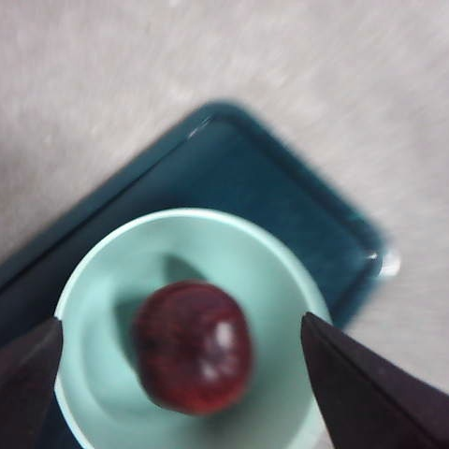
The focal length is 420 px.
Query: Of the dark tray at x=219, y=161 and the dark maroon plum, which is nearer to your fingertips? Return JSON.
Result: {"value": "dark maroon plum"}
Query: So is the teal bowl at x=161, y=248 left of the fingers, or right of them? Return JSON.
Result: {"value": "left"}
Query: 60 millimetres forward along the gripper axis — would that still leave it short of the teal bowl? Return JSON.
Result: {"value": true}
